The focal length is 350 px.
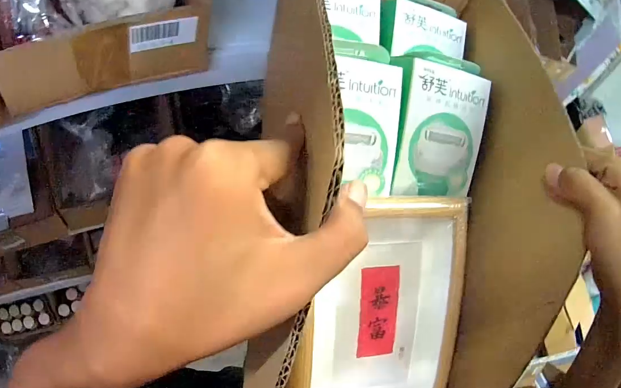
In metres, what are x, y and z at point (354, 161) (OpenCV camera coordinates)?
(0.034, -0.024, 0.265)

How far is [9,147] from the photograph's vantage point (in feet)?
1.387

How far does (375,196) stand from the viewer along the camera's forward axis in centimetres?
27.2

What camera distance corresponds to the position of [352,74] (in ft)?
0.801

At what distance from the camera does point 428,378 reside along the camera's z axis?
0.917 feet

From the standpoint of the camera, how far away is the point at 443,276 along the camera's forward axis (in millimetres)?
282

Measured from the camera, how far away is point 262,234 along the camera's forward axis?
119 millimetres

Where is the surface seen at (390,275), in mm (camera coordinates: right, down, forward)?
(65, 62, 268)

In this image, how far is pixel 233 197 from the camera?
0.370 ft

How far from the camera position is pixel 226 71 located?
350 mm

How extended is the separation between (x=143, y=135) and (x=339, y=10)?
0.345 m

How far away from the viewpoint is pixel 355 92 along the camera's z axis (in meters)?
0.247

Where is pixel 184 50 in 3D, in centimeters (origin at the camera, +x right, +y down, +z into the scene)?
(-11.1, -13.9, 29.6)
